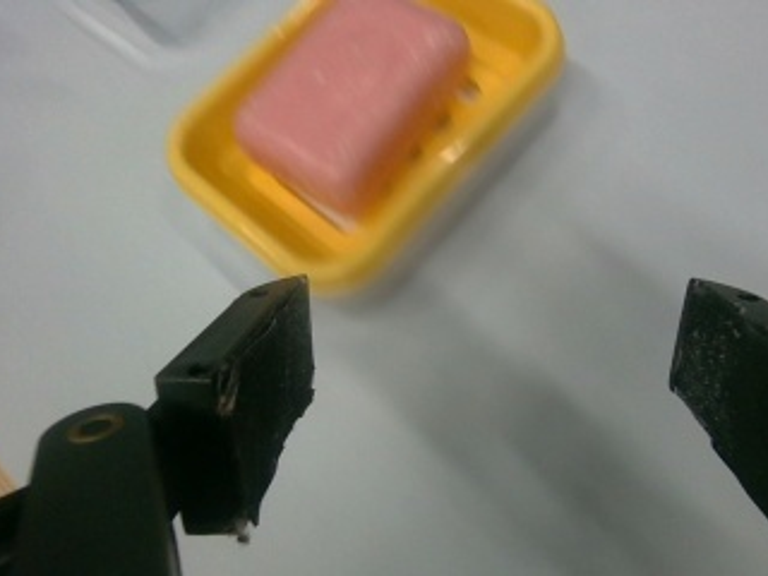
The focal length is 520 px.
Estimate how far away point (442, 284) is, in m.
0.19
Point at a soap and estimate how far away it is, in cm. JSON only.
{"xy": [351, 102], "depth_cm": 16.8}
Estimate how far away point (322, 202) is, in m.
0.17
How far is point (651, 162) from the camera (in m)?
0.20
